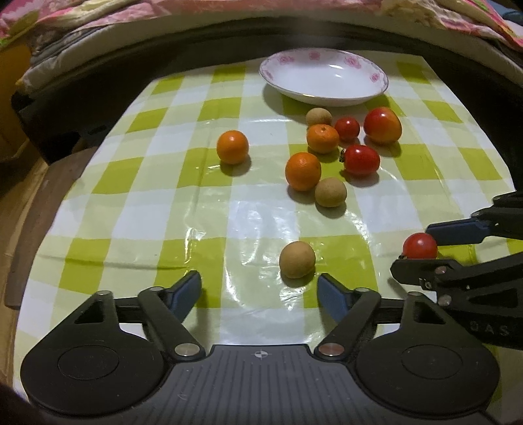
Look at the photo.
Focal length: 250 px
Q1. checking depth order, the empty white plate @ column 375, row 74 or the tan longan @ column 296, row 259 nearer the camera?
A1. The closer one is the tan longan.

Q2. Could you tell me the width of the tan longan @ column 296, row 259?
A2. It measures about 2.5 centimeters.

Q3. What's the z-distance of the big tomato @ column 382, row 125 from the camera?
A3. Roughly 21.6 centimeters.

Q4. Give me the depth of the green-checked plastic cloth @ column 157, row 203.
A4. 21.7 centimeters from the camera.

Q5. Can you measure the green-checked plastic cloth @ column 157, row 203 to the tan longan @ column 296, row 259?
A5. Best guess: 14.2 centimeters.

